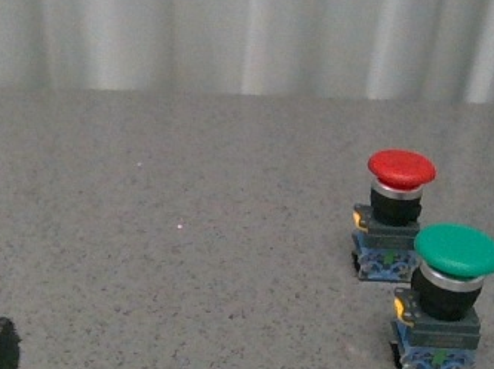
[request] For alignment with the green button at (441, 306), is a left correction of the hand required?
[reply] Nope
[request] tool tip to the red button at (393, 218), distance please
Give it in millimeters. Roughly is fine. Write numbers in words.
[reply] Two hundred sixty-nine millimetres
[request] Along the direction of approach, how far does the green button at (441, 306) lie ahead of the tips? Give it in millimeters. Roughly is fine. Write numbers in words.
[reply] One hundred thirty-five millimetres
